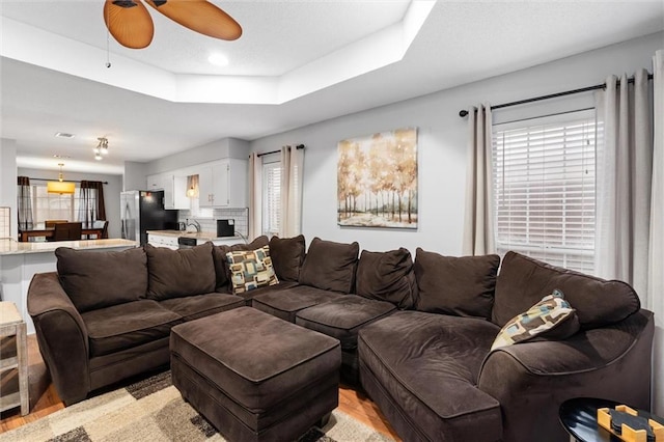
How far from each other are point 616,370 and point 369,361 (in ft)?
4.00

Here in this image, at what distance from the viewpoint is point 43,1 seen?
2.21 m

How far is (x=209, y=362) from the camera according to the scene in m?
1.81

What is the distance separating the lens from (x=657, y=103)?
6.38ft

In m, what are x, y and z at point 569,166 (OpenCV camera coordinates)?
(1.88, -0.43, 2.53)

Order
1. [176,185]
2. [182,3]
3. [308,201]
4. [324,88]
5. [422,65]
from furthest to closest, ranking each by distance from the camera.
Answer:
[176,185] → [308,201] → [324,88] → [422,65] → [182,3]

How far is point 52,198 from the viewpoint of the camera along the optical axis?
9383mm

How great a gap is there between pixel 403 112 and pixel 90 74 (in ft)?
9.79

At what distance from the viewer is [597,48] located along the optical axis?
2369mm

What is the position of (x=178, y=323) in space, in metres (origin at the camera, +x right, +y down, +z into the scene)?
(-1.23, 0.82, 2.58)

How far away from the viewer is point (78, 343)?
2082 millimetres

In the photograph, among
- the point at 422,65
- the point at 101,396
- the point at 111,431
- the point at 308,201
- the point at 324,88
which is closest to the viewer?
the point at 111,431

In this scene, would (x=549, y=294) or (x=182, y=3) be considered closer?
(x=182, y=3)

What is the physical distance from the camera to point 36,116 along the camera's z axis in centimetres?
395

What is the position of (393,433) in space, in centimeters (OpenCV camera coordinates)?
(36, 125, 188)

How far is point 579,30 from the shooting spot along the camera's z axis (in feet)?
7.04

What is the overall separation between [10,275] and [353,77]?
12.5 feet

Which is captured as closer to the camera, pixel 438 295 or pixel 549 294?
pixel 549 294

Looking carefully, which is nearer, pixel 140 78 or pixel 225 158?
pixel 140 78

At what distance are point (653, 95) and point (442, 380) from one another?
90.8 inches

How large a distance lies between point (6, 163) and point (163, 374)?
5116 millimetres

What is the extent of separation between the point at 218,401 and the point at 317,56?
292 centimetres

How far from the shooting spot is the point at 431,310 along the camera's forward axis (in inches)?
101
